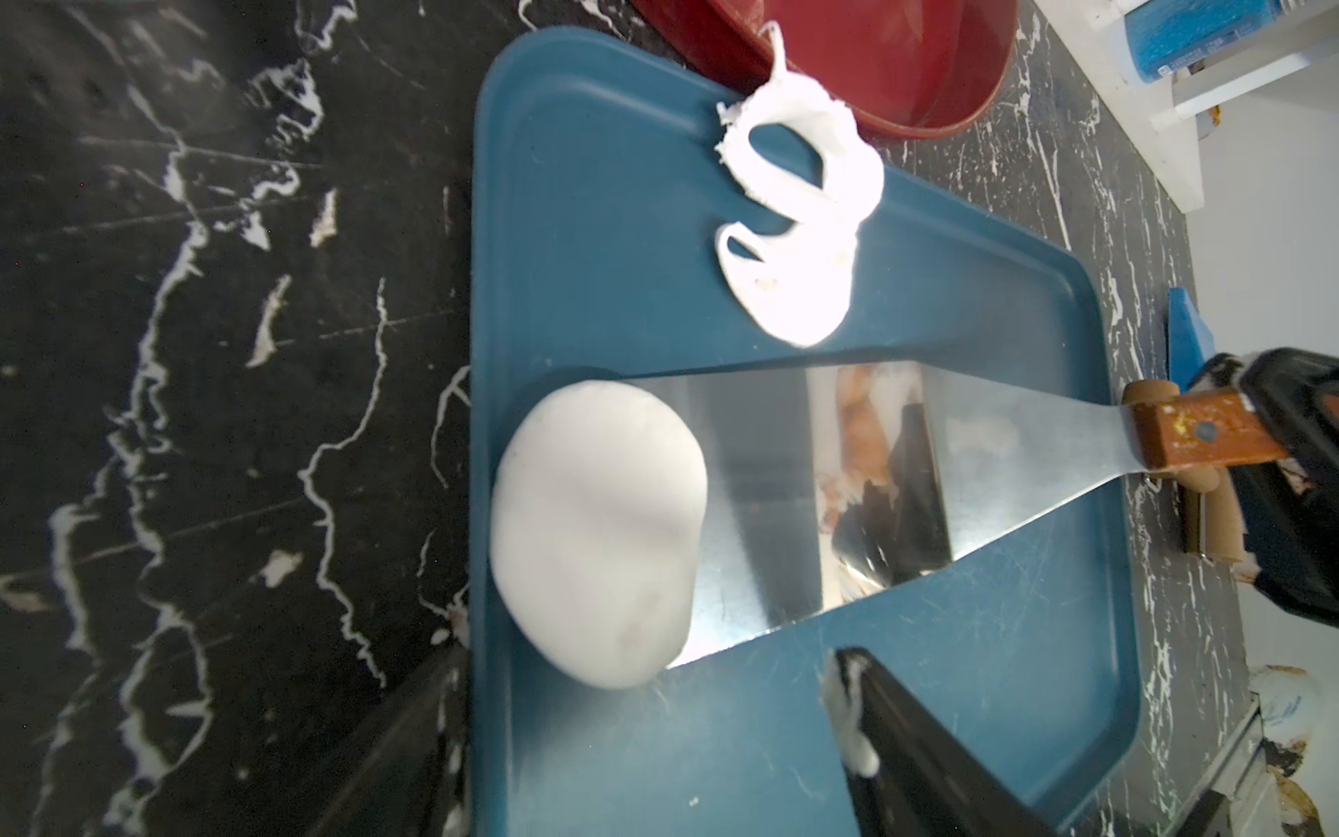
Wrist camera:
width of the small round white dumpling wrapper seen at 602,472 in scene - 5.1 cm
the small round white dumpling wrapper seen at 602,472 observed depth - 11.6 cm
